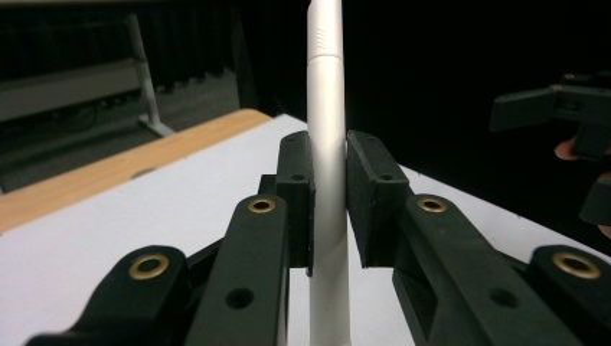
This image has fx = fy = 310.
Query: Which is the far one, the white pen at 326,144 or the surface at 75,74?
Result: The surface at 75,74
